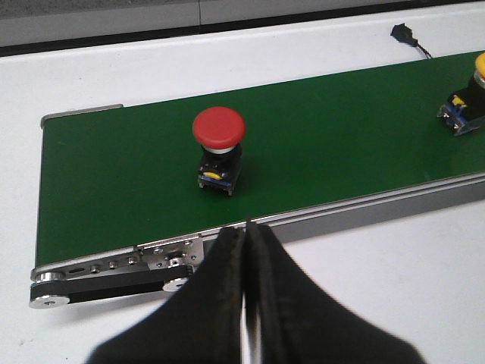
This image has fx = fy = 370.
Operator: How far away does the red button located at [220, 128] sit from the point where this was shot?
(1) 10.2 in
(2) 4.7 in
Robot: (1) 10.2 in
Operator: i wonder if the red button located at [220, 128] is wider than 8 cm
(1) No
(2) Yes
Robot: (1) No
